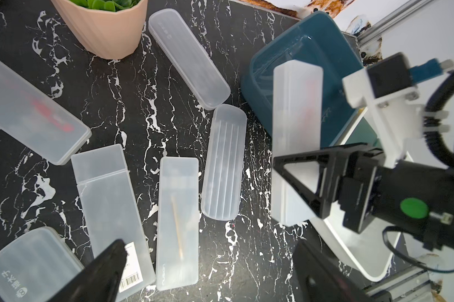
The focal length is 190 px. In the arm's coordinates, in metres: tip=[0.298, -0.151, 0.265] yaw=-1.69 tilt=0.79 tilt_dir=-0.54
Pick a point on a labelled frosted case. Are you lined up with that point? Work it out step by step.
Labelled frosted case: at (19, 98)
Spot straight below the gripper: (158, 210)
Error right in the picture ≈ -0.202 m
Error up in the picture ≈ 0.149 m
Picture right, in the arm's axes = (cos(yaw), sin(yaw)) = (cos(-1.69), sin(-1.69)) = (-0.119, -0.993)
Picture up, in the arm's axes = (-sin(yaw), cos(yaw)) = (0.993, -0.119)
Move = error right × picture right + error up × picture up = -0.202 × (-0.119, -0.993) + 0.149 × (0.993, -0.119) = (0.172, 0.183) m
Target = tip + move = (0.298, -0.151) + (0.172, 0.183) = (0.470, 0.032) m
Length of the move = √(0.172² + 0.183²) = 0.251 m
Lined up (within 0.02 m)? 0.251 ≥ 0.02, so no
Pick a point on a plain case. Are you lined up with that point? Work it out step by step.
Plain case: at (178, 228)
Spot straight below the gripper: (158, 210)
Error right in the picture ≈ 0.034 m
Error up in the picture ≈ -0.028 m
Picture right, in the arm's axes = (cos(yaw), sin(yaw)) = (cos(-1.69), sin(-1.69)) = (-0.119, -0.993)
Picture up, in the arm's axes = (-sin(yaw), cos(yaw)) = (0.993, -0.119)
Move = error right × picture right + error up × picture up = 0.034 × (-0.119, -0.993) + (-0.028) × (0.993, -0.119) = (-0.032, -0.030) m
Target = tip + move = (0.298, -0.151) + (-0.032, -0.030) = (0.266, -0.181) m
Length of the move = √((-0.032)² + (-0.030)²) = 0.044 m
Lined up (within 0.02 m)? 0.044 ≥ 0.02, so no
